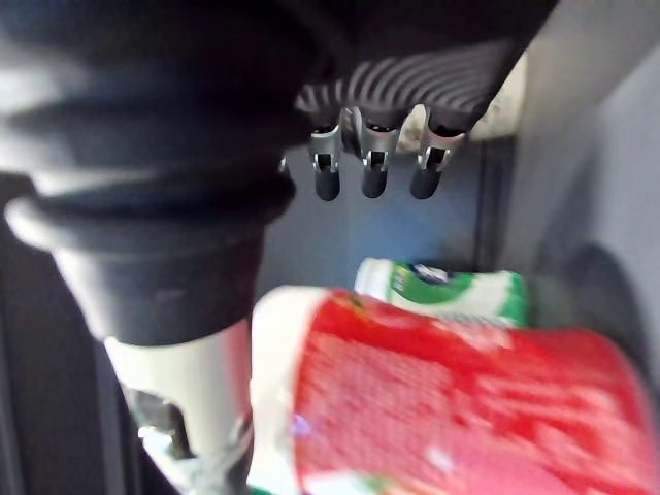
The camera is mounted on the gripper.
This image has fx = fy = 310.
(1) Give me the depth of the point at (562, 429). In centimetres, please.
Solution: 7.1
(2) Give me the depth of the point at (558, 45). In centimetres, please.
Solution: 12.4
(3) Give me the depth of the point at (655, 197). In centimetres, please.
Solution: 7.2
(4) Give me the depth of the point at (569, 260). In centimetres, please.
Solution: 11.8
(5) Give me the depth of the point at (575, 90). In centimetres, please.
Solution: 11.0
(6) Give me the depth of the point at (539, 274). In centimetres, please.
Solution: 14.6
